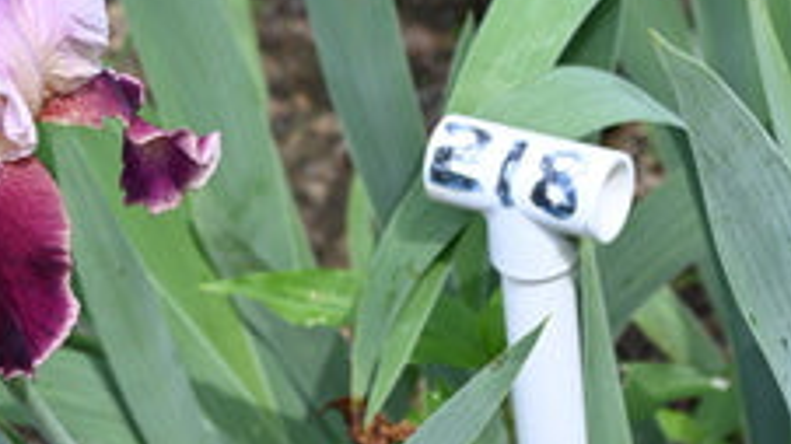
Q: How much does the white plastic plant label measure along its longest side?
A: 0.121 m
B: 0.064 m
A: B
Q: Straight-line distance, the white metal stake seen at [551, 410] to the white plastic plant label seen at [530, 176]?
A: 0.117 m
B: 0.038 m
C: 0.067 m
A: A
